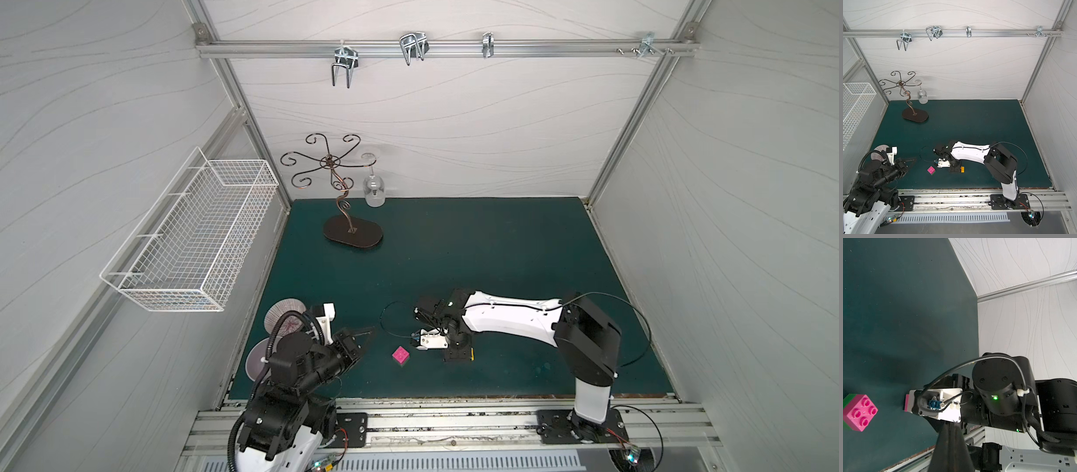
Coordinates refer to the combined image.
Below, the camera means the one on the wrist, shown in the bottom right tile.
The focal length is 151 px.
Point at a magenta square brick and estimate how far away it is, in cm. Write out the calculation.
Pixel: (859, 413)
Endpoints: (849, 402), (869, 422)
Size in pixels = √((869 - 849)² + (422 - 402)²) = 28 px
Real size ≈ 3.6 cm
Distance = focal length · real size / size in pixels = 151 · 3.6 / 28 = 19.4 cm
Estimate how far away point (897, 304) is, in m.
0.328
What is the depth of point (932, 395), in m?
0.213
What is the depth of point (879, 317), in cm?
28.4
